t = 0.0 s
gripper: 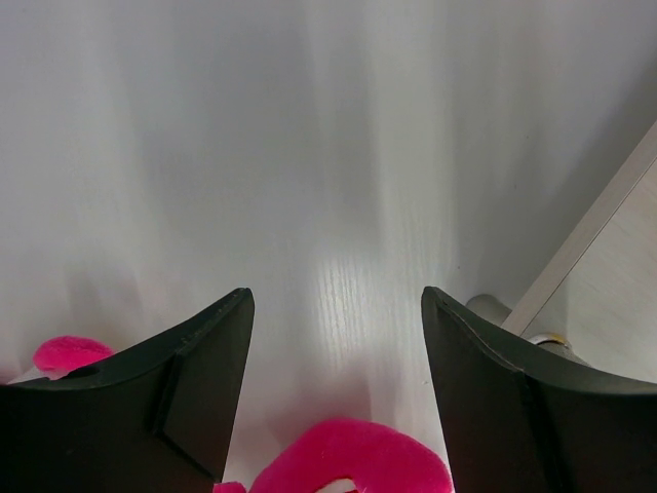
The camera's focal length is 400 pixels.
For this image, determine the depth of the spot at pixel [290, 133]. 21.9 cm
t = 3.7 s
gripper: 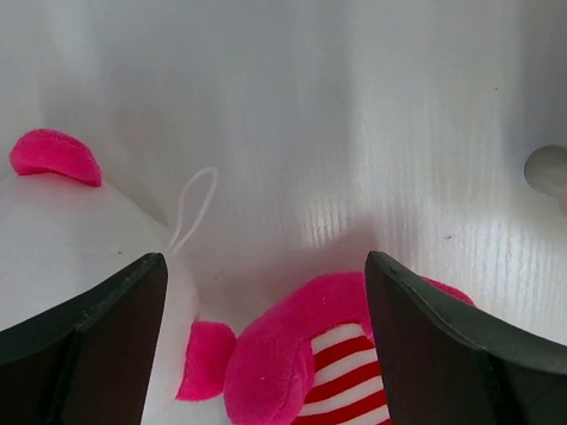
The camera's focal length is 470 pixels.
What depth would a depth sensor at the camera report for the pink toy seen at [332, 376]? 20.8 cm
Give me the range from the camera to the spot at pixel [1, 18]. 21.9 cm
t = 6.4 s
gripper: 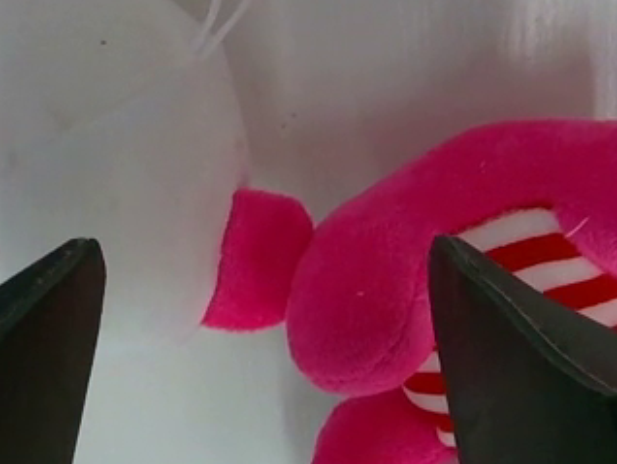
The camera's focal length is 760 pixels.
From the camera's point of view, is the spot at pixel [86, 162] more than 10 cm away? Yes
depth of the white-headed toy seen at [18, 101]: 15.1 cm
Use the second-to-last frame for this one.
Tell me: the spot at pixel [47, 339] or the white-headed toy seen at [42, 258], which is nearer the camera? The spot at pixel [47, 339]
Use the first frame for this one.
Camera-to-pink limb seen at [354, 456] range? 21.5 cm
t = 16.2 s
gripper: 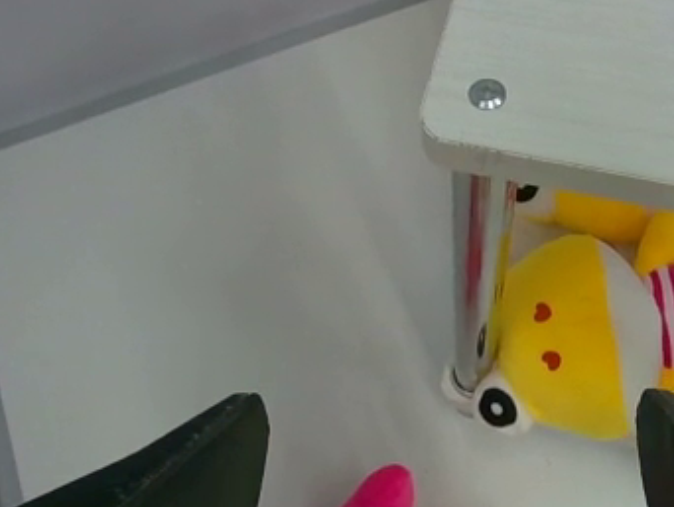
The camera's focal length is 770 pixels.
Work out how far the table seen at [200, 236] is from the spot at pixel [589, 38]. 44.1 cm
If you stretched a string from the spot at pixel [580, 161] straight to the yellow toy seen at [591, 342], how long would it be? 20.5 cm
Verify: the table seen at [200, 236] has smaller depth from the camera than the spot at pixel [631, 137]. No
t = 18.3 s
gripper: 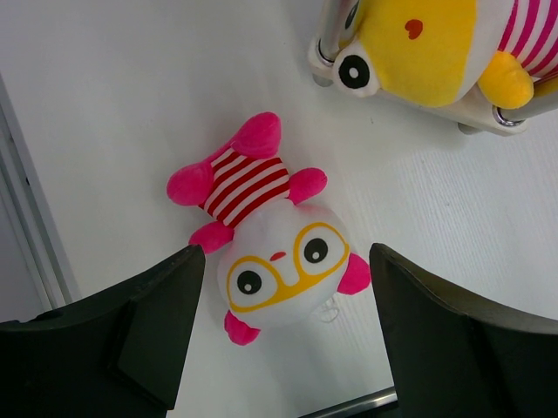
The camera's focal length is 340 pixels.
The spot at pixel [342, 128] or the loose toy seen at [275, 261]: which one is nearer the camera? The loose toy seen at [275, 261]
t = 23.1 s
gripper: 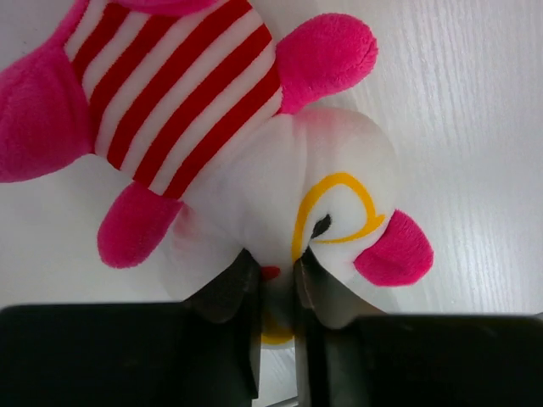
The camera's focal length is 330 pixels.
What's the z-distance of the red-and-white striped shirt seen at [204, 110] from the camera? 11.0 cm
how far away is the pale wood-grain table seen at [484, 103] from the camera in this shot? 17.3 cm
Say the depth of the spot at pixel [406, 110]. 17.2 cm
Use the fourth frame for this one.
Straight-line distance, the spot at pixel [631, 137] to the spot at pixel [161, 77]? 56.5 cm
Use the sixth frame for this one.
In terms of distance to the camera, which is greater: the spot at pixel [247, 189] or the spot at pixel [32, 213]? The spot at pixel [32, 213]
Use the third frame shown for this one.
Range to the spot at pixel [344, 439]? 20.9 cm
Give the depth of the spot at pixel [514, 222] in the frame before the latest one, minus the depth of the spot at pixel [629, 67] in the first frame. 12.3 cm
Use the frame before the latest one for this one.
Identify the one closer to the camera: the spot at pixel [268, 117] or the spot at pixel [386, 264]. The spot at pixel [386, 264]
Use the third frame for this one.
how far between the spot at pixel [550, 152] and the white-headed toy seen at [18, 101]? 12.3 cm
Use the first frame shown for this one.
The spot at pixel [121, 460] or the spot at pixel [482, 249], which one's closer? The spot at pixel [121, 460]
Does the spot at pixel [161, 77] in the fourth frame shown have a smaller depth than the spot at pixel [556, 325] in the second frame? No
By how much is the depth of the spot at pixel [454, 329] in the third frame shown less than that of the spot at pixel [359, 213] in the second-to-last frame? 21.9 cm
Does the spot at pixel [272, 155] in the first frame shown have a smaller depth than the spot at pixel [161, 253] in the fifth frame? Yes
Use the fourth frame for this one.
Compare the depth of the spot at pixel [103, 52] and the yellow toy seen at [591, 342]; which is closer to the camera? The yellow toy seen at [591, 342]
